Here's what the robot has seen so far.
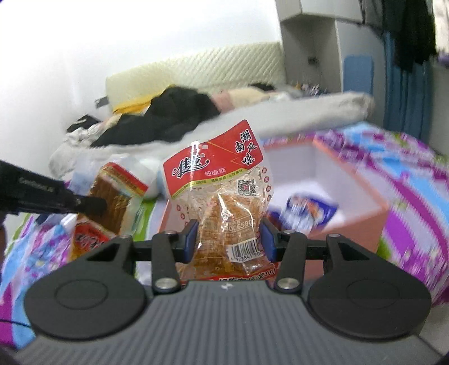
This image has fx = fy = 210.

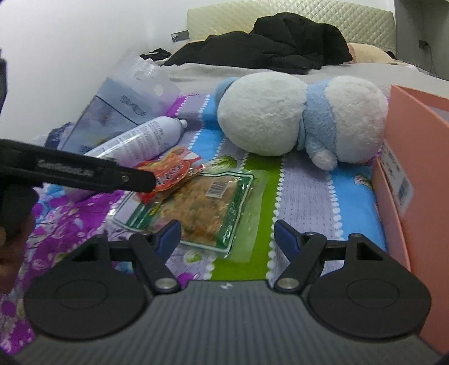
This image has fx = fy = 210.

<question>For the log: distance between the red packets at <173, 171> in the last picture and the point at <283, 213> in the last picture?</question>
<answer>around 0.131 metres</answer>
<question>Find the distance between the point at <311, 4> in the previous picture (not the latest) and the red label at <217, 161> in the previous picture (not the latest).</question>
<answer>around 1.893 metres</answer>
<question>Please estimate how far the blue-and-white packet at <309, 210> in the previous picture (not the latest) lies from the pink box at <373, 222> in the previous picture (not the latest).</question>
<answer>around 0.162 metres</answer>
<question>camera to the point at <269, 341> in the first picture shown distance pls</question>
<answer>around 0.034 metres</answer>
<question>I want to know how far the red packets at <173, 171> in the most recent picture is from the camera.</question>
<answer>around 0.236 metres</answer>
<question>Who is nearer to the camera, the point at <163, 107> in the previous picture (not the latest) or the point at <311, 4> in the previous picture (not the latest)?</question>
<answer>the point at <163, 107> in the previous picture (not the latest)</answer>
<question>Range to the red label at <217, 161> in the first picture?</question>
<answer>around 0.174 metres</answer>
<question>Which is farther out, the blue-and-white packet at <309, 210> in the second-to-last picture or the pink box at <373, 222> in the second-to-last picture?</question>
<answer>the blue-and-white packet</answer>
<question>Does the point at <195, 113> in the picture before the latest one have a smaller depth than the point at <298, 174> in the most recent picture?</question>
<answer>no</answer>
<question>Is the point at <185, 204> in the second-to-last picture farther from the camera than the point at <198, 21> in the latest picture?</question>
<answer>no</answer>
